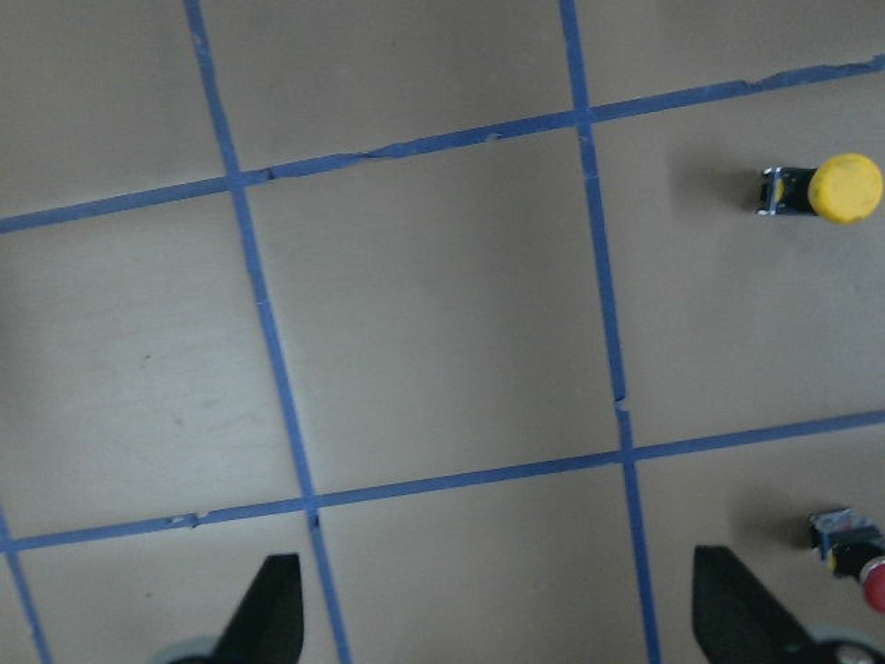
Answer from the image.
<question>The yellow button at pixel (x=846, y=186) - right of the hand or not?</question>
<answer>Yep</answer>
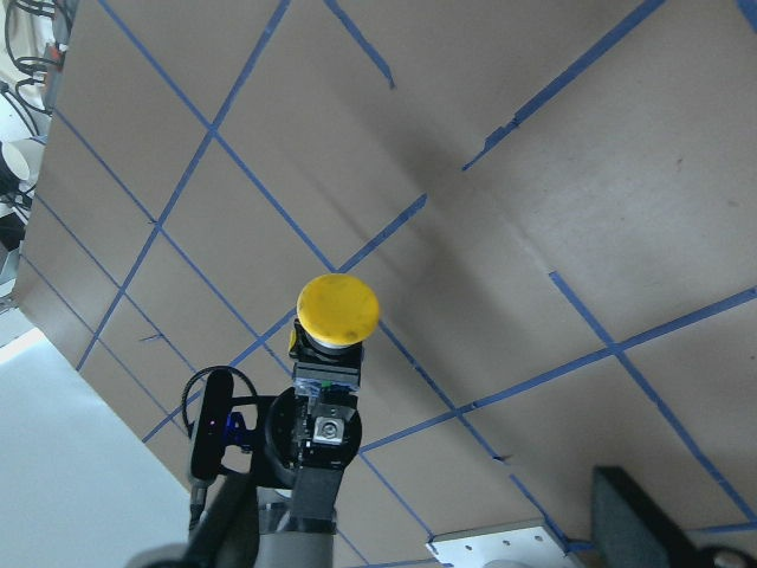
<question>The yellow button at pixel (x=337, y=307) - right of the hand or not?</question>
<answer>Nope</answer>
